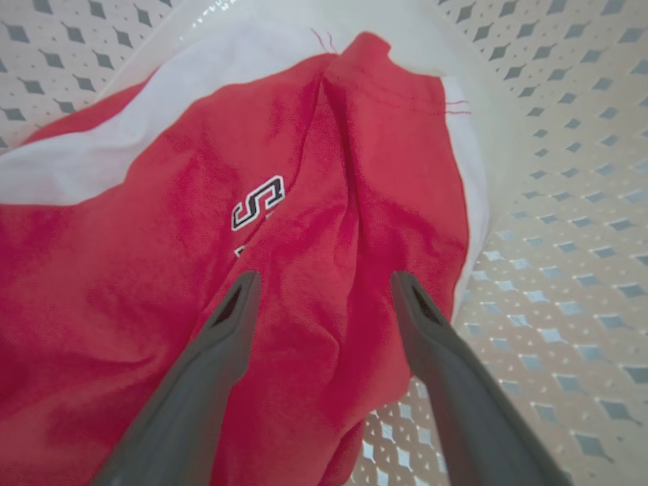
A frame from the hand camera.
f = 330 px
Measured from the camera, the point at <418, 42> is 165 mm away.
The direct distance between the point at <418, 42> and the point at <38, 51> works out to 171 mm.
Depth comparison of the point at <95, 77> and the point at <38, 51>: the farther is the point at <95, 77>.
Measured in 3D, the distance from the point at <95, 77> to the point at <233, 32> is 75 mm.
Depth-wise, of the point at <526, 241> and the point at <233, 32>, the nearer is the point at <526, 241>.
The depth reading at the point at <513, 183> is 147 mm.
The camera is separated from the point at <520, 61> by 137 mm.
